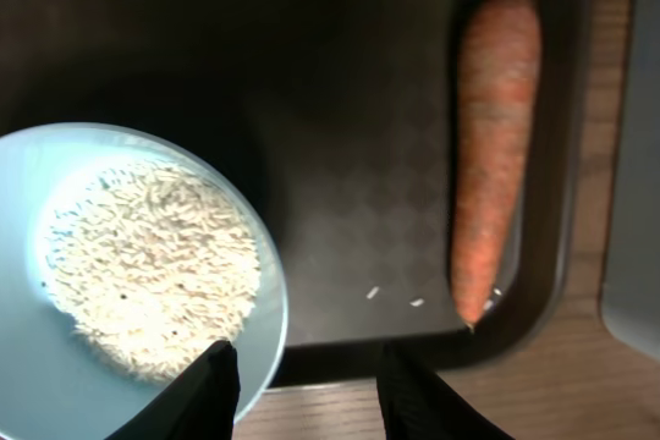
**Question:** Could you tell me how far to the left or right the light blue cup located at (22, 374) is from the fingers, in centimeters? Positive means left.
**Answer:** 10.5

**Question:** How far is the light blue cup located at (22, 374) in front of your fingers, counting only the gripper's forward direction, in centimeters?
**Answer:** 3.6

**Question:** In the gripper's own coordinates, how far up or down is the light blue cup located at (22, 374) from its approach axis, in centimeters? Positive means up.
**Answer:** -4.5

